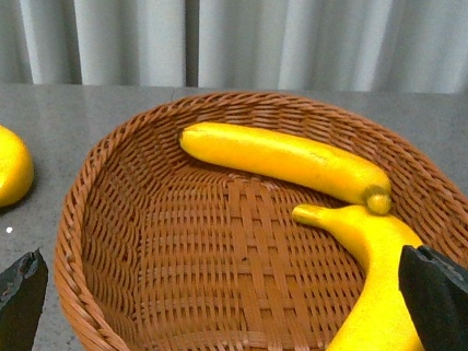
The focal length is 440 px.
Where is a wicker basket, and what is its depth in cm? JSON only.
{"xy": [208, 303], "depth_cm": 27.4}
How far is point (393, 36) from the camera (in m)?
0.594
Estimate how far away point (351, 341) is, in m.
0.202
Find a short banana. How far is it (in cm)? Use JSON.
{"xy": [324, 167], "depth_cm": 34.0}
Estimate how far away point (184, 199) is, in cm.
36.9
